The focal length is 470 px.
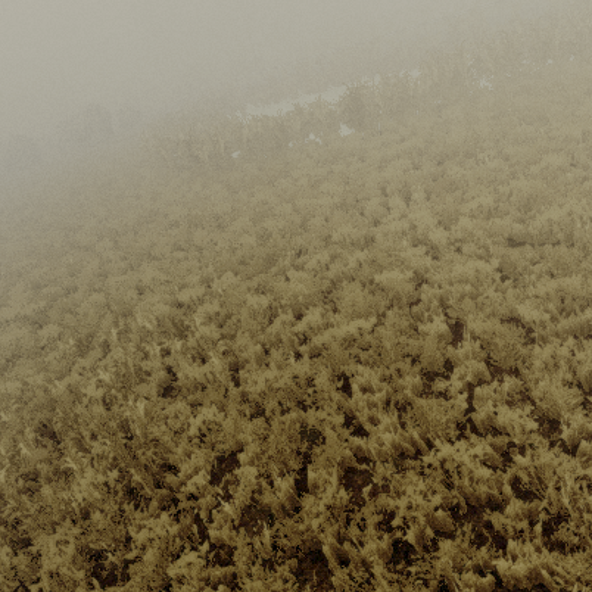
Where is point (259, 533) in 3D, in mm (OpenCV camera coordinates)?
(-437, 2627, 5735)

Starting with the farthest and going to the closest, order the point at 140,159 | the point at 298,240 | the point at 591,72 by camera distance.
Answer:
the point at 140,159 > the point at 591,72 > the point at 298,240

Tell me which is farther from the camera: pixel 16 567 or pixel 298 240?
pixel 298 240

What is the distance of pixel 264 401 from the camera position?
741 cm

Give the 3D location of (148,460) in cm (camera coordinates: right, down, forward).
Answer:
(-201, 214, 655)

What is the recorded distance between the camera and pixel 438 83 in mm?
17837

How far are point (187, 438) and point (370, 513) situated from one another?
10.1ft

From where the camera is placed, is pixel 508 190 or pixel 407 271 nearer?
pixel 407 271

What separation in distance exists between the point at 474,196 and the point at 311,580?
25.5 feet

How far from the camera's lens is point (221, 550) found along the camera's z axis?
570cm

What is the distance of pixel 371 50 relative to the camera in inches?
1152

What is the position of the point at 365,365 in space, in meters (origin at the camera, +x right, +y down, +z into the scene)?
(1.02, 0.99, 7.38)

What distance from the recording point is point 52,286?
1361 cm

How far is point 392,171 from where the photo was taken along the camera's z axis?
1236 cm

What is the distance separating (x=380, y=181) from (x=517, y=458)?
358 inches

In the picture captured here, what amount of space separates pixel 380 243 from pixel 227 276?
342cm

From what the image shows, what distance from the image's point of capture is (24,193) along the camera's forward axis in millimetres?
31104

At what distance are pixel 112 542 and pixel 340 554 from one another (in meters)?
2.79

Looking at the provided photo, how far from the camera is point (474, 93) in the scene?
1659 centimetres

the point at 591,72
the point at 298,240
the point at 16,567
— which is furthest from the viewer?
the point at 591,72

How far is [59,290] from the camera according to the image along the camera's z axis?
1309cm

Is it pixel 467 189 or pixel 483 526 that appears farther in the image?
pixel 467 189
